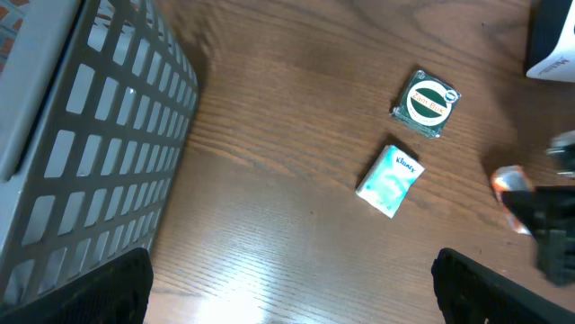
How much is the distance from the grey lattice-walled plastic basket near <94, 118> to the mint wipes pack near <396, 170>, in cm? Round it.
30 cm

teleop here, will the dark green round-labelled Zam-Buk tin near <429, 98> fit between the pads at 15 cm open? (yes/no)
Yes

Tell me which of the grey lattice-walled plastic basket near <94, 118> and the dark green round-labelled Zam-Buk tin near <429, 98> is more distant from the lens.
The dark green round-labelled Zam-Buk tin

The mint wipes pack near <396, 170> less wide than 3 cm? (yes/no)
No

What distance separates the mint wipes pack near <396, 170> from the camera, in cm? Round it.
35 cm

